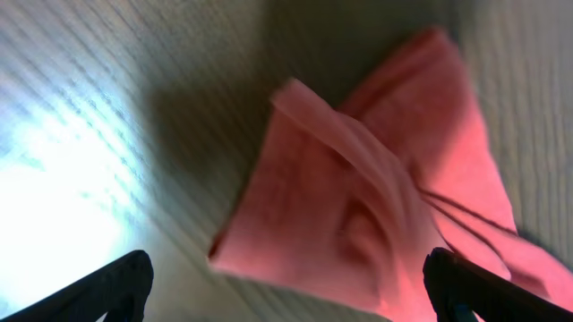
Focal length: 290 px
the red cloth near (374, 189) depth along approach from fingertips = 6.8 cm
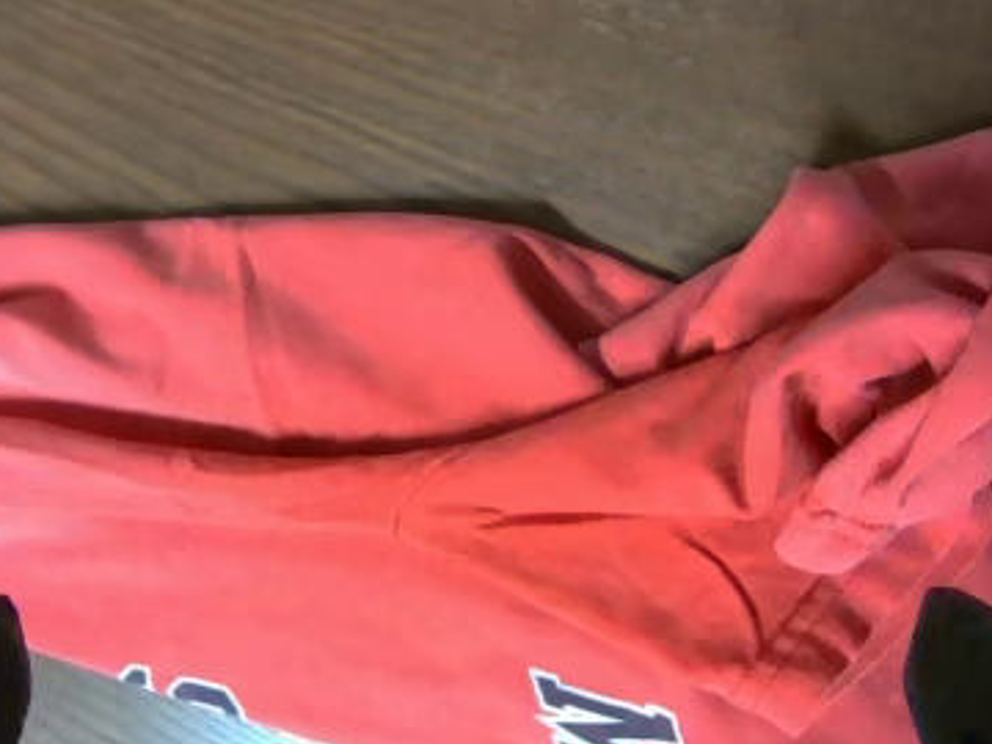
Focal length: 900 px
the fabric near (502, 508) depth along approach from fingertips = 14.1 cm
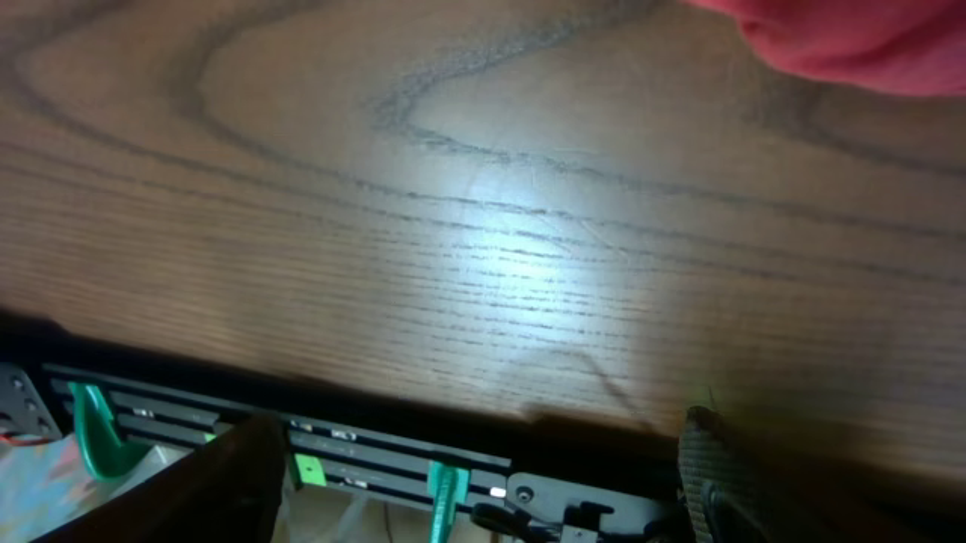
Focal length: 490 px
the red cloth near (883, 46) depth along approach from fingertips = 7.8 cm
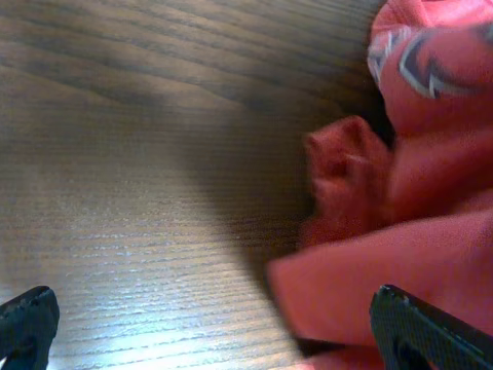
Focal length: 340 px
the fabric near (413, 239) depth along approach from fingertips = 5.0 cm
